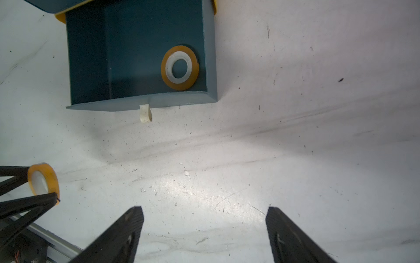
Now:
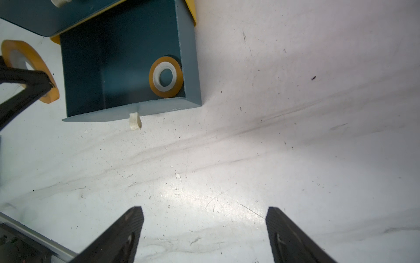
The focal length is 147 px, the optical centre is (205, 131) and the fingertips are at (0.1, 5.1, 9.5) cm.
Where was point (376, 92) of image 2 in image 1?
[407, 100]
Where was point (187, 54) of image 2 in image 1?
[209, 44]
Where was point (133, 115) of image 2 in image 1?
[143, 107]
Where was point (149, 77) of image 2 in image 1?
[162, 66]
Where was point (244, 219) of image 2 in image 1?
[255, 221]
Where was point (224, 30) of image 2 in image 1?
[246, 21]
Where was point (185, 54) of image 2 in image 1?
[208, 44]
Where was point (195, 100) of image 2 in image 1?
[213, 95]
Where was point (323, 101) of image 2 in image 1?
[349, 105]
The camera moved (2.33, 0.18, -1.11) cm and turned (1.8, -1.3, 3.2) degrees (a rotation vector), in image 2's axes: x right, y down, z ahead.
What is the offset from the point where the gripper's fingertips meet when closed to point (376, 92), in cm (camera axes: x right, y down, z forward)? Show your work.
Same point in image 1: (407, 100)
Lens distortion: small
Corrected for the turn = (407, 100) rotated by (-1.8, 1.3, -3.2) degrees = (413, 92)
Disparity in x = 413 - 376 = 37 px
Pixels from centre = 413 - 205 = 208 px
Depth = (focal length × move right - pixels from centre × move ahead) / disparity = (147 × 2.33 - 208 × (-1.11)) / 37 = (342.51 - (-230.88)) / 37 = 573.39 / 37 = 15.5 cm
Right of the camera ≈ 18.1 cm
Down from the camera ≈ -3.8 cm
Offset = (right, down, depth) - fingertips = (18.1, -3.8, 15.5) - (0.1, 5.1, 9.5) = (18.0, -8.9, 6.0) cm
Would the fingertips close on that exact spot? no
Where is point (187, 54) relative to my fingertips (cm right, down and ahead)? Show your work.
Same point in image 1: (209, 44)
Lens distortion: small
Corrected for the turn = (209, 44) rotated by (-1.8, 1.3, -3.2) degrees = (208, 50)
Disparity in x = 208 - 187 = 21 px
Pixels from centre = 208 - 205 = 3 px
Depth = (focal length × move right - pixels from centre × move ahead) / disparity = (147 × 2.33 - 3 × (-1.11)) / 21 = (342.51 - (-3.33)) / 21 = 345.84 / 21 = 16.5 cm
Right of the camera ≈ -2.0 cm
Down from the camera ≈ -8.1 cm
Offset = (right, down, depth) - fingertips = (-2.0, -8.1, 16.5) - (0.1, 5.1, 9.5) = (-2.1, -13.2, 7.0) cm
Would the fingertips close on that exact spot? no
